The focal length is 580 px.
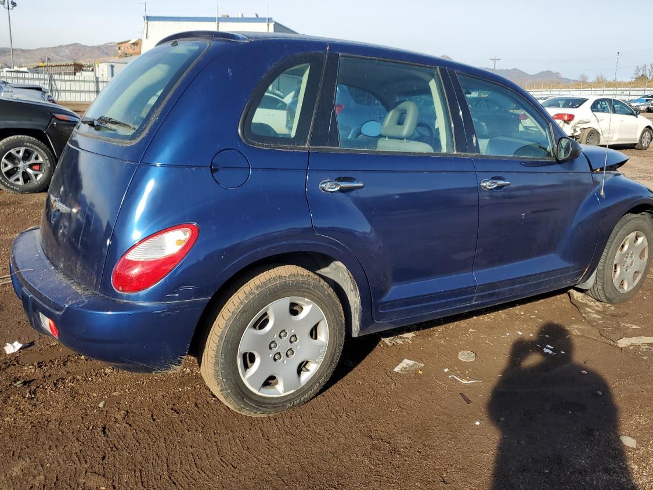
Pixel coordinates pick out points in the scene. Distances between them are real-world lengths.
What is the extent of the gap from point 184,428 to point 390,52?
7.69 ft

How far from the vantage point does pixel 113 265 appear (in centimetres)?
253

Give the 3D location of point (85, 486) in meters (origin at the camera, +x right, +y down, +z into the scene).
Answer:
(-1.02, 1.01, 2.45)

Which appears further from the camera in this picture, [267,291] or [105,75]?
[105,75]

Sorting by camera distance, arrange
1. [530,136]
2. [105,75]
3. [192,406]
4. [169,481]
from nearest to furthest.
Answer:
[169,481]
[192,406]
[530,136]
[105,75]

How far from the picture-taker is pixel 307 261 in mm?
3054

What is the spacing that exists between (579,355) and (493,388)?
847 mm

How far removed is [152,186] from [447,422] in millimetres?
1898

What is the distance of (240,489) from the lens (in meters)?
2.49

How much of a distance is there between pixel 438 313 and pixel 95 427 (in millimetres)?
1998

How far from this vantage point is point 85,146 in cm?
302

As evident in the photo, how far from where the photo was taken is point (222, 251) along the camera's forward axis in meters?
2.59

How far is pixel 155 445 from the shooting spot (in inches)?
108

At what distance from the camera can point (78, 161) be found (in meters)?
2.99

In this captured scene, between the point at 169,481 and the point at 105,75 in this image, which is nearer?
the point at 169,481

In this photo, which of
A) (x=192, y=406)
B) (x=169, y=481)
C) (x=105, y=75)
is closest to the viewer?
(x=169, y=481)

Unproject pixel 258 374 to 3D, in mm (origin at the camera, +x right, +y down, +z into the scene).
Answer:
(-336, 633, 2846)

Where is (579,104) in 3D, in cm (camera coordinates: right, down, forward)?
(661, -366, 1494)

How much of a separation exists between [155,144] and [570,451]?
244cm

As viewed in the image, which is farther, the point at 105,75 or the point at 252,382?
the point at 105,75

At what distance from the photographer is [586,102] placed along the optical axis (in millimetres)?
14879

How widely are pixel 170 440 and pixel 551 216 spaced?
2.77 metres

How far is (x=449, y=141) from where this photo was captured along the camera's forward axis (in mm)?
3439
